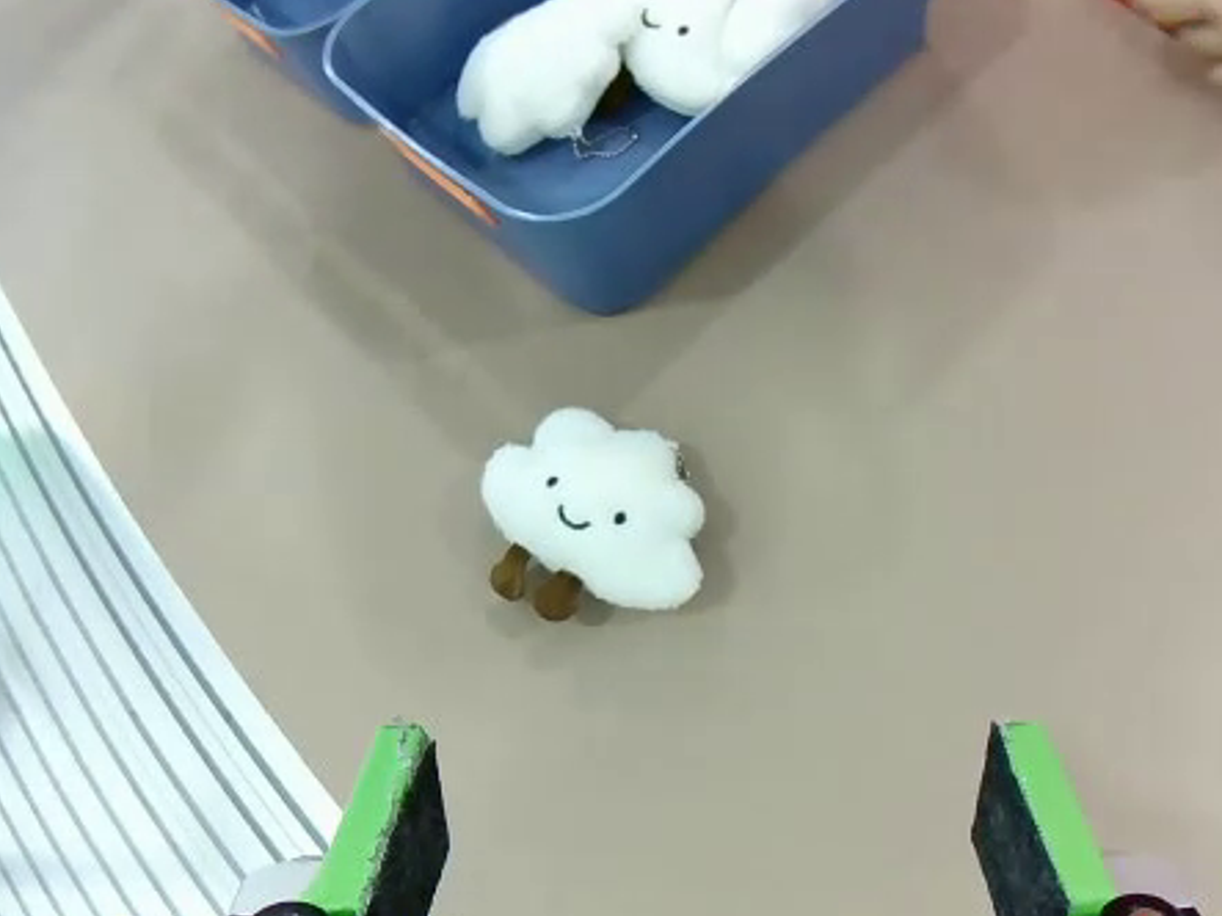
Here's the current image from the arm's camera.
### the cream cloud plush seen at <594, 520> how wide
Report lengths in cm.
Something like 6.4 cm.

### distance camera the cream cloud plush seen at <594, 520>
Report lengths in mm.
Close to 401 mm.

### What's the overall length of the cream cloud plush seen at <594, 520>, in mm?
Approximately 96 mm.

